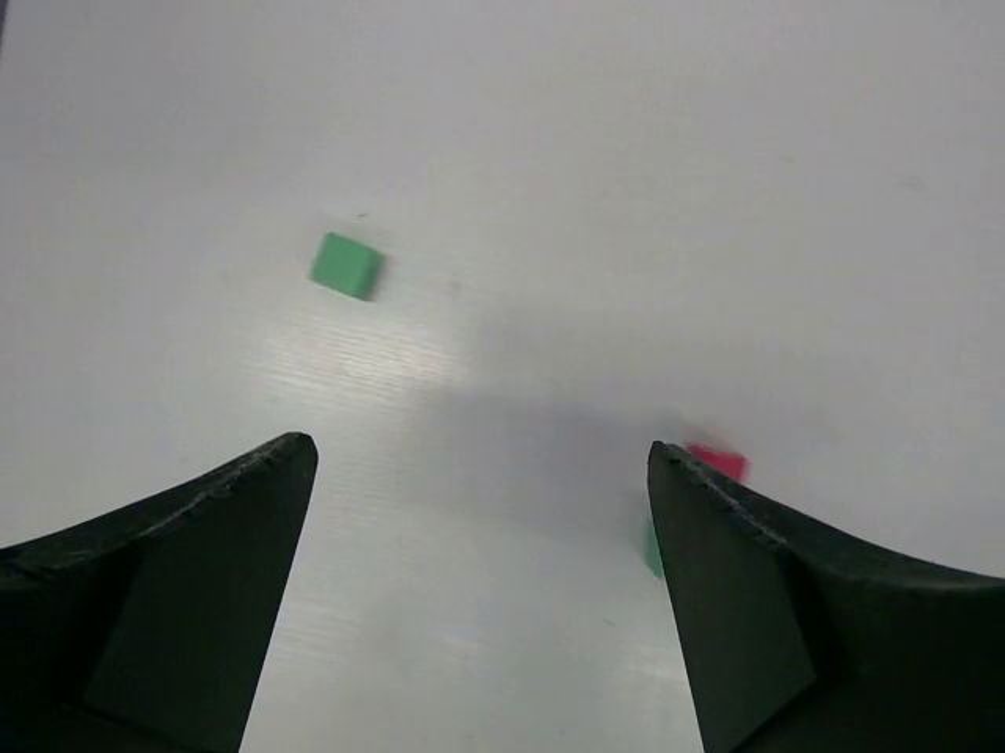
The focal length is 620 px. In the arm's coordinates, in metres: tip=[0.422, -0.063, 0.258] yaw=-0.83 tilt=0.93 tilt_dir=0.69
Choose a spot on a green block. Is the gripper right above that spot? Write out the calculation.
Green block: pixel (347, 265)
Where the gripper would land: (466, 425)
Error right in the image ≈ -0.070 m
Error up in the image ≈ 0.091 m
Image right, in the arm's axes = (cos(yaw), sin(yaw)) = (cos(-0.83), sin(-0.83)) = (0.675, -0.738)
Image up, in the arm's axes = (-sin(yaw), cos(yaw)) = (0.738, 0.675)
Move = error right * image right + error up * image up = -0.070 * (0.675, -0.738) + 0.091 * (0.738, 0.675) = (0.020, 0.113) m
Target = tip + move = (0.422, -0.063) + (0.020, 0.113) = (0.442, 0.050) m
Length of the move = sqrt(0.020^2 + 0.113^2) = 0.115 m
Lined up (within 0.02 m)? 0.115 >= 0.02, so no
